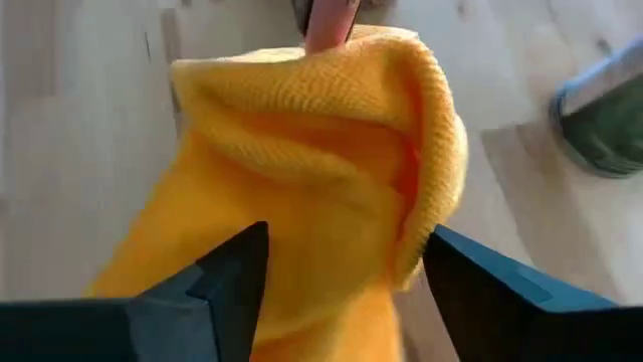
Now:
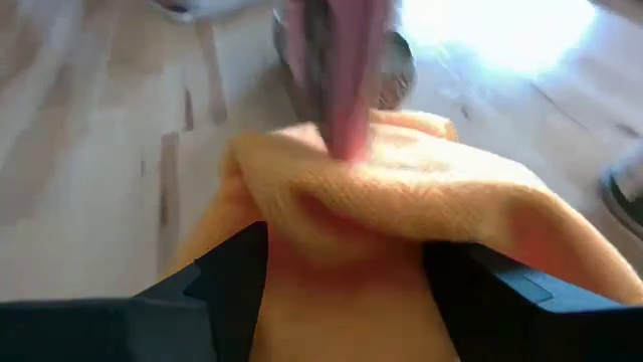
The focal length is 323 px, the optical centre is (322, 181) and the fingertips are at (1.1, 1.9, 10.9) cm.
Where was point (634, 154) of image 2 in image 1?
[594, 72]
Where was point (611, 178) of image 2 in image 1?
[564, 97]
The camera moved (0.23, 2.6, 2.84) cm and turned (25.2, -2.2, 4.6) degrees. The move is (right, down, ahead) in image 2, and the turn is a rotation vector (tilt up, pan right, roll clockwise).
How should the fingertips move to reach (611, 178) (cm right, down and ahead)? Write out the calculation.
Match in image 1: (564, 97)
Lens distortion: small
Corrected for the turn = (564, 97) rotated by (-25.2, 2.2, -4.6) degrees = (575, 221)
Disparity in y = 221 - 178 = 43 px
Pixels from centre = 221 - 181 = 40 px
Depth = (focal length * move down - pixels from centre * move ahead) / disparity = (323 * 2.6 - 40 * 2.84) / 43 = (839.8 - 113.6) / 43 = 726.2 / 43 = 16.9 cm
Right of the camera ~ 15.3 cm
Down from the camera ~ -0.2 cm
From the fingertips = (right, down, depth) - fingertips = (15.3, -0.2, 16.9) - (1.1, 1.9, 10.9) = (14.2, -2.1, 6.0) cm
Would closing now pinch that exact spot? no
